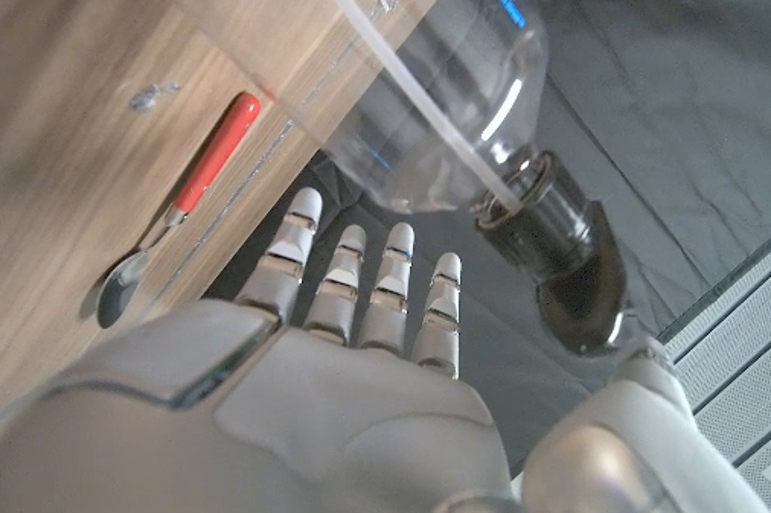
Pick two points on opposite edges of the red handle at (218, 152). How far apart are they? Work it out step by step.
True size ≈ 8.6 cm
Opposite edges: (183, 212), (252, 96)
Size in the image = √((252 - 183)² + (212 - 96)²) = 135 px
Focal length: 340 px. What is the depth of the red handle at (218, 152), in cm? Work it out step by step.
Distance from the camera = focal length · true size / size in the image = 340 · 8.6 / 135 = 21.7 cm
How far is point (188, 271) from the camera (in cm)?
41.4
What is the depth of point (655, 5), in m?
0.591
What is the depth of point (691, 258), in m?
0.764
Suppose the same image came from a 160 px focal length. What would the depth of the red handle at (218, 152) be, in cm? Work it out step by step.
Distance from the camera = focal length · true size / size in the image = 160 · 8.6 / 135 = 10.2 cm
